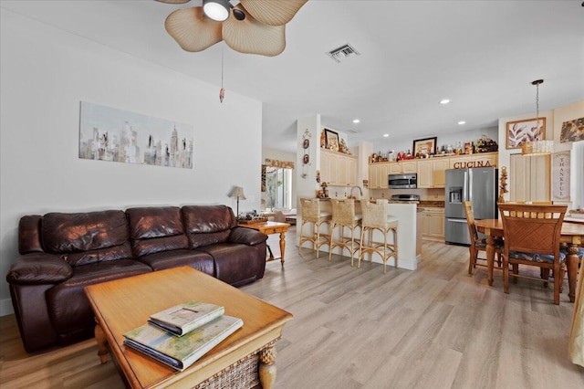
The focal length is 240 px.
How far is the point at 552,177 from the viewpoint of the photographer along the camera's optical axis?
4383 millimetres

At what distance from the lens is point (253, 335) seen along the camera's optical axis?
3.57ft

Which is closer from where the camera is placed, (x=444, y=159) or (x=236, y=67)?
(x=236, y=67)

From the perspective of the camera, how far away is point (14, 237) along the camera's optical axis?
2340 millimetres

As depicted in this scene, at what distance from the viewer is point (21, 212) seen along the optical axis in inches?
93.6

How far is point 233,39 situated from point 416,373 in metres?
2.68

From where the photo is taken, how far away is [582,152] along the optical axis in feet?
13.3

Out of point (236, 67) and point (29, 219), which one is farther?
point (236, 67)

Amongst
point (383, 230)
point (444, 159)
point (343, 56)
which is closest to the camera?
point (343, 56)

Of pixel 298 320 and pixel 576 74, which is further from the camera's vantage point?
pixel 576 74

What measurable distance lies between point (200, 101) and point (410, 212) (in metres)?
3.69

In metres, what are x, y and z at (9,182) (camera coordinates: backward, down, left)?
(-2.32, -0.12, 2.71)

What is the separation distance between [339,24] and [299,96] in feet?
5.90

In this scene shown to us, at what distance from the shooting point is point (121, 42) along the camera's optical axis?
2730 millimetres

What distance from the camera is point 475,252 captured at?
139 inches

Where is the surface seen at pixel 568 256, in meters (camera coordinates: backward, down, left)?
(-2.61, 0.66, -2.97)

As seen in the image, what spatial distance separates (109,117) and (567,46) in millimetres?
5233

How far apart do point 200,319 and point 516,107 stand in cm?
600

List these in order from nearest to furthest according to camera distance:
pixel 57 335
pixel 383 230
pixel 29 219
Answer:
pixel 57 335, pixel 29 219, pixel 383 230

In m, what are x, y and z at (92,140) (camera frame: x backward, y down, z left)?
(-2.77, -0.62, 2.28)

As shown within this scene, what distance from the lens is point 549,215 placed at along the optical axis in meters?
2.53

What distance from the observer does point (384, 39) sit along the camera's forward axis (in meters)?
2.58

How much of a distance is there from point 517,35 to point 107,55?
4492mm
